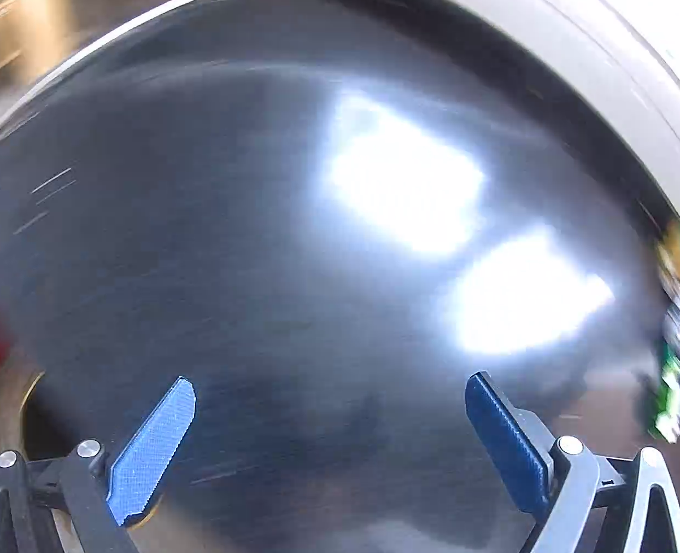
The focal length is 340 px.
I'd like the distance from the camera to the spot at (94, 385). Tell me briefly.
That's 12.7 cm.
Estimate the distance between the camera and the spot at (194, 320). Tell me briefly.
Around 15.1 cm.
I need to know which is nearer the camera, the spot at (387, 247) or the spot at (321, 493). Tell me briefly.
It looks like the spot at (321, 493) is nearer.
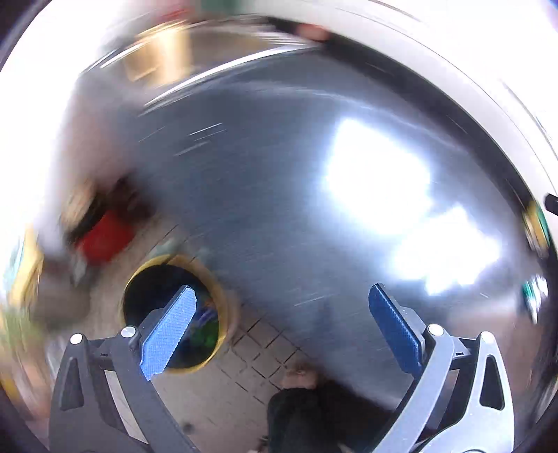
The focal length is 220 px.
I'd like the distance from the camera to the spot at (432, 329). Tell me briefly.
That's 6.4 cm.
Estimate the distance between the camera and the spot at (156, 242). Tell me briefly.
Around 95.7 cm.
I need to know which is nearer the camera, the spot at (194, 130) or the spot at (302, 86). Tell me briefly.
It looks like the spot at (194, 130) is nearer.
